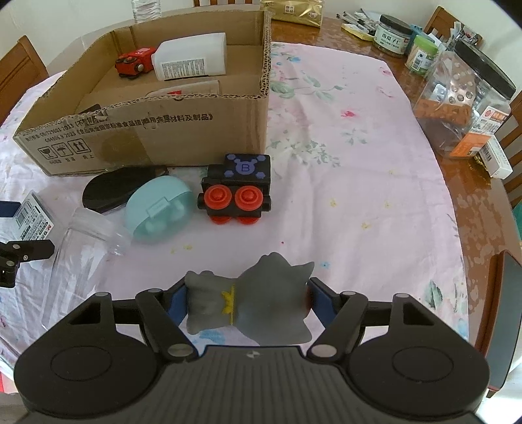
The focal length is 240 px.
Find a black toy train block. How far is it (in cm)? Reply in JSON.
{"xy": [236, 187], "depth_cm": 17.2}
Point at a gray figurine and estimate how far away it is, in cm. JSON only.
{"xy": [267, 302], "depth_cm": 11.7}
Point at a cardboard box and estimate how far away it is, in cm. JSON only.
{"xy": [191, 128], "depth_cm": 16.0}
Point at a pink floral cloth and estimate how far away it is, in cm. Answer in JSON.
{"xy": [361, 202], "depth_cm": 19.8}
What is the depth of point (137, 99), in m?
0.135
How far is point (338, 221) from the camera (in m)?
0.189
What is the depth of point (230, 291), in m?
0.124
